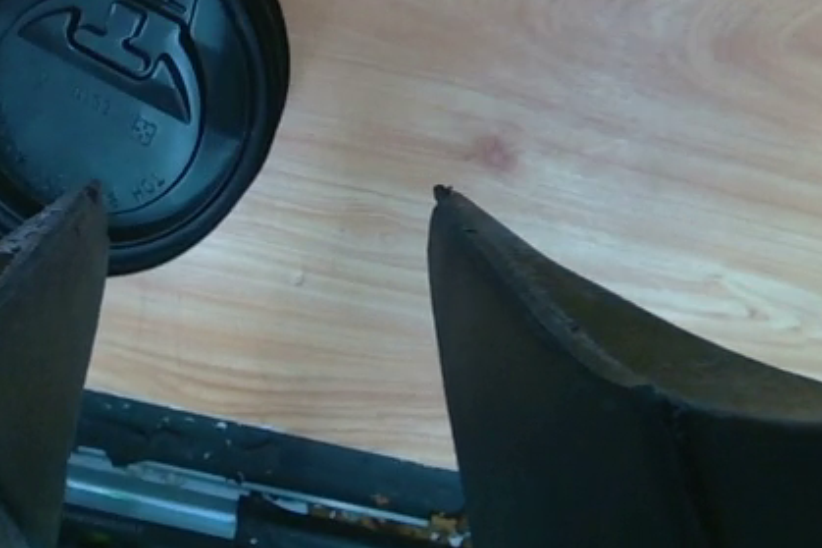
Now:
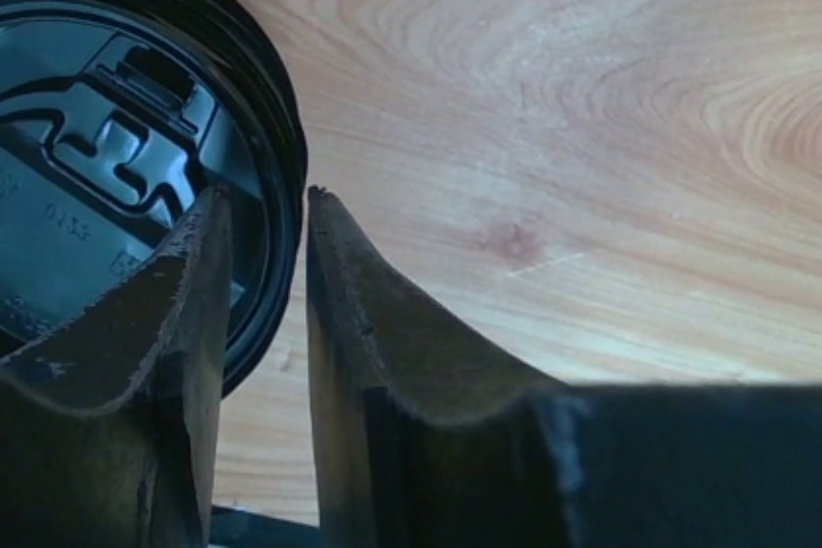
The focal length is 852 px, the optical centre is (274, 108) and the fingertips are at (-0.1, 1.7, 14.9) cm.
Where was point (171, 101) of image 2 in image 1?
out of view
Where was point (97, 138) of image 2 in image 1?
[106, 19]
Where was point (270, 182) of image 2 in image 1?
[254, 48]
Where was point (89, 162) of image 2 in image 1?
[102, 40]
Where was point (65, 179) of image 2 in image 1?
[85, 61]
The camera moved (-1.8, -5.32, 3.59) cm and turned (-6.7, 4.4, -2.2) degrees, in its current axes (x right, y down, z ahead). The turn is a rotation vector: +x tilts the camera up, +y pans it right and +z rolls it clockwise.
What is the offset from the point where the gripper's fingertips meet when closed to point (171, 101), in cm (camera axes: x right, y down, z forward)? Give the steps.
Match in image 1: out of view, so can't triangulate
Depth ≈ 16.1 cm
Right of the camera = (x − centre x) × depth / focal length = (171 − 274) × 16.1 / 852 = -1.9 cm
Down from the camera = (y − centre y) × depth / focal length = (101 − 108) × 16.1 / 852 = -0.1 cm
From the fingertips = (right, down, depth) − fingertips = (-1.9, -0.1, 16.1) − (-0.1, 1.7, 14.9) = (-1.8, -1.8, 1.2) cm
If I closed now, would that point be between the fingertips? no
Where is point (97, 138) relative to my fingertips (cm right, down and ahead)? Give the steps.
Match in image 1: (106, 19)
Lens distortion: small
Without the rotation = (106, 19) rotated by (6.7, -4.4, 2.2) degrees = (38, -94)
Shift in y = -94 − 138 = -232 px
Pixels from centre = -94 − 108 = -202 px
Depth = (focal length × move down − pixels from centre × move ahead) / shift = (852 × (-5.32) − (-202) × 3.59) / (-232) = (-4532.64 − (-725.18)) / (-232) = -3807.46 / (-232) = 16.4 cm
Right of the camera = (x − centre x) × depth / focal length = (97 − 274) × 16.4 / 852 = -3.4 cm
Down from the camera = (y − centre y) × depth / focal length = (138 − 108) × 16.4 / 852 = 0.6 cm
From the fingertips = (right, down, depth) − fingertips = (-3.4, 0.6, 16.4) − (-0.1, 1.7, 14.9) = (-3.3, -1.1, 1.5) cm
If I closed now, would that point be between the fingertips? no
